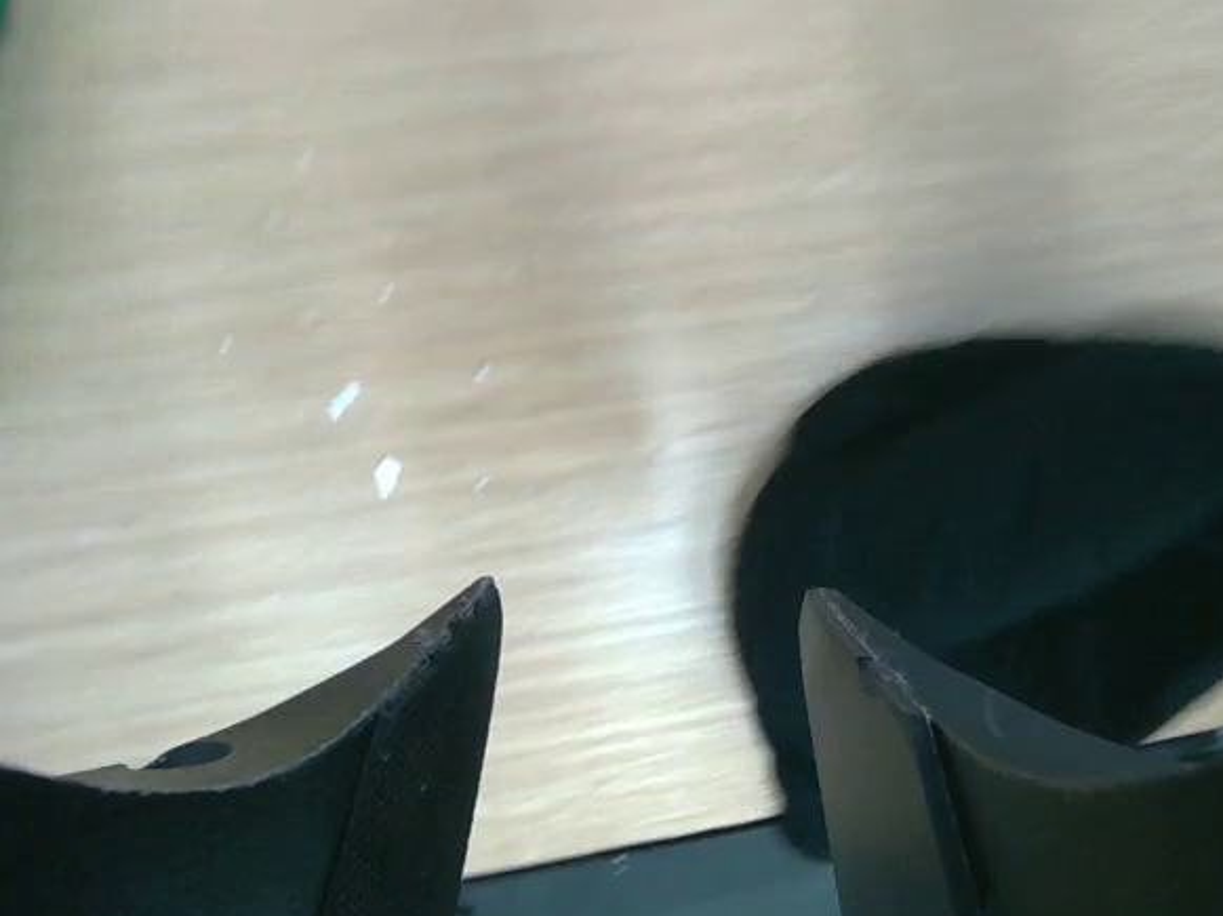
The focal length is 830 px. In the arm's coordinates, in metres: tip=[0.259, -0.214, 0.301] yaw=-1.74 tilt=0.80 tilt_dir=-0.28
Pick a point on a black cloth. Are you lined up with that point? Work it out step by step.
Black cloth: pixel (1083, 521)
Where the gripper would land if lowered vertically: (595, 497)
Offset right in the image ≈ 0.253 m
Offset up in the image ≈ -0.010 m
Image right, in the arm's axes = (cos(yaw), sin(yaw)) = (cos(-1.74), sin(-1.74)) = (-0.168, -0.986)
Image up, in the arm's axes = (-sin(yaw), cos(yaw)) = (0.986, -0.168)
Move = offset right * image right + offset up * image up = 0.253 * (-0.168, -0.986) + (-0.010) * (0.986, -0.168) = (-0.052, -0.248) m
New position = tip + move = (0.259, -0.214) + (-0.052, -0.248) = (0.207, -0.462) m
Length of the move = sqrt((-0.052)^2 + (-0.248)^2) = 0.253 m
Lined up (within 0.02 m)? 0.253 >= 0.02, so no
